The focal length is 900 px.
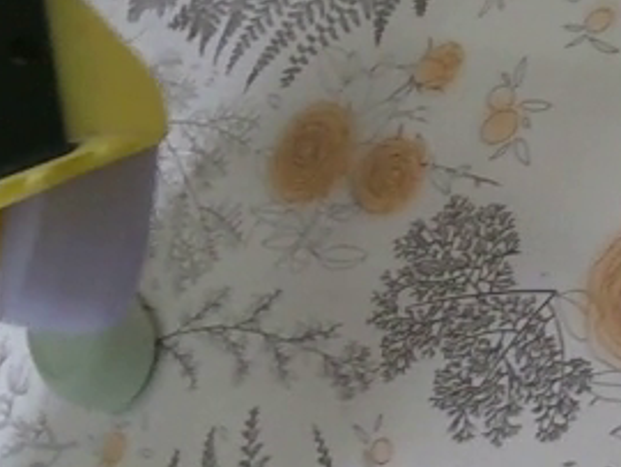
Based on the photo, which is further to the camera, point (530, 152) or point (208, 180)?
point (208, 180)

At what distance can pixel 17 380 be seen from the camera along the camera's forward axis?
15.86 inches

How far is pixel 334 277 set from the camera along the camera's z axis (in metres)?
0.294

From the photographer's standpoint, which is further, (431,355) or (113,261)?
(431,355)

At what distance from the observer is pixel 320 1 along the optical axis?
1.164ft

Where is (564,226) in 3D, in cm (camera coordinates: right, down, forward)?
(7.0, -0.2, 24.0)

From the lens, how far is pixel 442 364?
0.824 ft

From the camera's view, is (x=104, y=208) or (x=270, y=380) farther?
(x=270, y=380)

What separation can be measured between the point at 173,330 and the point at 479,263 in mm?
134

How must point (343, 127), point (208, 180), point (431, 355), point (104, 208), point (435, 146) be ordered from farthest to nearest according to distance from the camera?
point (208, 180) → point (343, 127) → point (435, 146) → point (431, 355) → point (104, 208)

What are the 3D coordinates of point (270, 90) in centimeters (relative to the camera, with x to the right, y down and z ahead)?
(-1.5, -5.5, 35.6)

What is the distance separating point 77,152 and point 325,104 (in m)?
0.168

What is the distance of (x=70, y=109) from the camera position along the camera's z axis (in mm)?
173

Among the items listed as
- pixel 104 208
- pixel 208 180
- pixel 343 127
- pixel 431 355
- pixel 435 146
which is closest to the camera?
pixel 104 208

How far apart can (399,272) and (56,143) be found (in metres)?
0.131

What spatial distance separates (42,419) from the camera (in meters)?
0.379

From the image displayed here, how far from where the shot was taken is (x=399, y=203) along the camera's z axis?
0.286 meters

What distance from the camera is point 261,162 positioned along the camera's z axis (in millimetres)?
344

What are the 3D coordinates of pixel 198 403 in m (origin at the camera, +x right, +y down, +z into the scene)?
(-0.038, 0.059, 0.317)

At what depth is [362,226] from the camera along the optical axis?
29.4cm

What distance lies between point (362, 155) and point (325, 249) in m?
0.034

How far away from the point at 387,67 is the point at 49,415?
19.5 cm

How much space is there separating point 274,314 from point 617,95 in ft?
0.437
